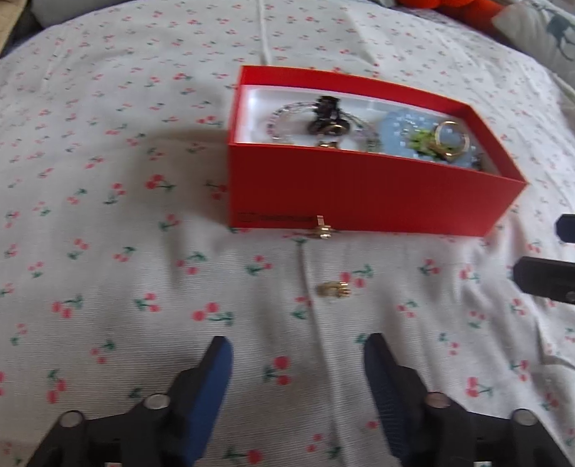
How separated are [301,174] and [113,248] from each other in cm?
11.0

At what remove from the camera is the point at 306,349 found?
0.133m

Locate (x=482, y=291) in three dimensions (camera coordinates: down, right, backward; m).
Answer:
(0.035, 0.123, -0.162)

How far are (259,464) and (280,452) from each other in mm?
10

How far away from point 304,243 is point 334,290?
0.100ft

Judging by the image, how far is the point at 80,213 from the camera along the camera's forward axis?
161mm

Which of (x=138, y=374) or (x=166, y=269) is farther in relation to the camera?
(x=166, y=269)

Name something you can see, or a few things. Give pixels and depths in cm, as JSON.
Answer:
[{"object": "bed", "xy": [92, 185], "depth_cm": 17.3}, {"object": "red box", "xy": [363, 193], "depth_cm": 15.5}]

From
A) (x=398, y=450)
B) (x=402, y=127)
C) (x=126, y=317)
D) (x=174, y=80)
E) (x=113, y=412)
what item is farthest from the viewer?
(x=174, y=80)

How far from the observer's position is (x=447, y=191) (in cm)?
15.4

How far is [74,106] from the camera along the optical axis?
238mm

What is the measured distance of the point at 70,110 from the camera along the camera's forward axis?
9.22 inches

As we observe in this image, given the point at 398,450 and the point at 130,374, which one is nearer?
the point at 398,450

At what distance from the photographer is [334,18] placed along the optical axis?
36.0 centimetres

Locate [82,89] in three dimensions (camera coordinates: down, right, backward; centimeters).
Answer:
(-16.5, -22.9, -25.5)

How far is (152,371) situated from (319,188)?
0.389ft

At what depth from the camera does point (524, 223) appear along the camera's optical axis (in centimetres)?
19.7

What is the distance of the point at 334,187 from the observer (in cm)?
15.1
